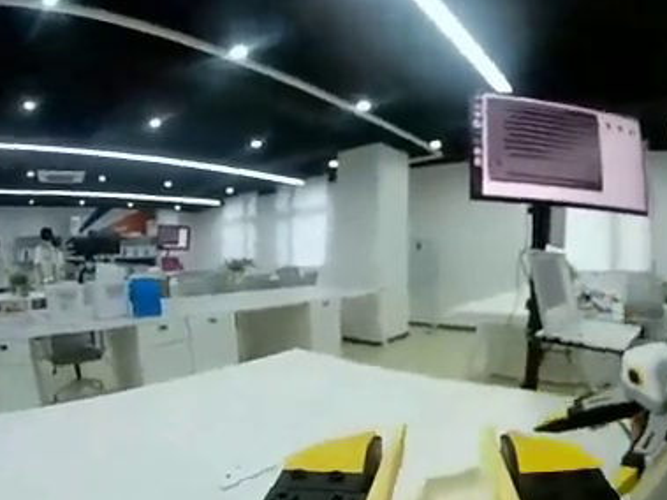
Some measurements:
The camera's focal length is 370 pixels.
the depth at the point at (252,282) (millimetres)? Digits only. 5000
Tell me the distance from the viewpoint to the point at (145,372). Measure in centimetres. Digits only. 211.0
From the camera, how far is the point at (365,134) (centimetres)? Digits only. 479.9
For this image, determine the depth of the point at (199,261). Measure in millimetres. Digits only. 7033
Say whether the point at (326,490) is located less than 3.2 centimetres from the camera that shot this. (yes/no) no
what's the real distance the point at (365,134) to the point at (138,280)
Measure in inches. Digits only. 137.3
